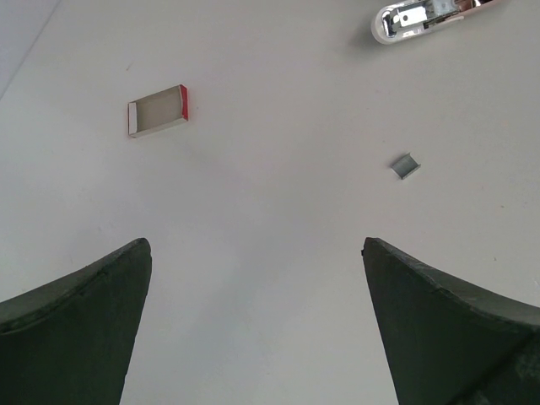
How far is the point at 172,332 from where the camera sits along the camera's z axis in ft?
1.053

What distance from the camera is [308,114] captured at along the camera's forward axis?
322 mm

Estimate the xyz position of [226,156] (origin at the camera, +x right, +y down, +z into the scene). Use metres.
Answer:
(-0.041, -0.043, 0.341)

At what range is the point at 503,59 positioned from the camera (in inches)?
10.93

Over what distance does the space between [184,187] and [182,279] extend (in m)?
0.087

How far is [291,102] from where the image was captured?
13.00 inches

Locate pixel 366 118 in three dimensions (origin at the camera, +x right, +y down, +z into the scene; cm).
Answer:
(8.0, -7.0, 30.4)

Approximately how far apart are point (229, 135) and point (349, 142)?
112 millimetres

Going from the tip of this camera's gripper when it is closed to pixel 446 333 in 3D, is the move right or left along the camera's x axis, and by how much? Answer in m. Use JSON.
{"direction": "right", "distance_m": 0.047}

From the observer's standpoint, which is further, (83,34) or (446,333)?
(83,34)

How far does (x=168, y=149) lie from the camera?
1.199ft

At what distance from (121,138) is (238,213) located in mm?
167

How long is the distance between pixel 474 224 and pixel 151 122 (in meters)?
0.307

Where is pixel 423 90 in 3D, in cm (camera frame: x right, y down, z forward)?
(12.3, -8.9, 29.3)

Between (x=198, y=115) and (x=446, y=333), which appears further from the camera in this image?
(x=198, y=115)

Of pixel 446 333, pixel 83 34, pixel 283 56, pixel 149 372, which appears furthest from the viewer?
pixel 83 34

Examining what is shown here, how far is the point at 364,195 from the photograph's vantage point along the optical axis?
0.291 m

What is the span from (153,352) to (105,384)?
0.785 feet

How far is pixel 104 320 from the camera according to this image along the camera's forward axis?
10.4 centimetres

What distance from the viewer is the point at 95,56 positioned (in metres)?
0.431

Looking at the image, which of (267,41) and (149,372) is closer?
(149,372)

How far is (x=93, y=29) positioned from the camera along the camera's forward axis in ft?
1.456

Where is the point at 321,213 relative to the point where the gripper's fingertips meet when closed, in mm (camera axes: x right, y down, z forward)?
(47, -10, 150)

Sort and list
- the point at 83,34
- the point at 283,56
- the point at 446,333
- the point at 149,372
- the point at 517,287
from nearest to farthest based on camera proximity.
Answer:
the point at 446,333, the point at 517,287, the point at 149,372, the point at 283,56, the point at 83,34

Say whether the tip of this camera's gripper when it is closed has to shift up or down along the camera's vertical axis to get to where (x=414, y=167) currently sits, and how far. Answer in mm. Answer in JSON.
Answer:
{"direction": "up", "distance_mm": 46}

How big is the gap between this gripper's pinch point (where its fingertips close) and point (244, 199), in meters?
0.178
